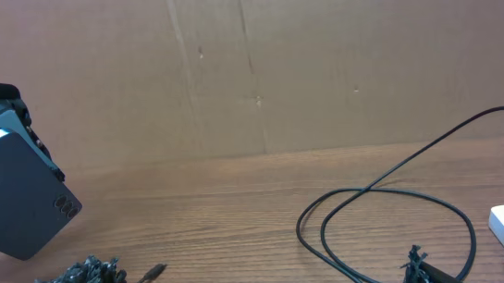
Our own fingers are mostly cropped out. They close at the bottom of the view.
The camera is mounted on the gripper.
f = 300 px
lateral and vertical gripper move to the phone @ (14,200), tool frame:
0.21 meters to the left / 0.06 meters down
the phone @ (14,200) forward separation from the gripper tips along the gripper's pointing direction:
0.14 meters
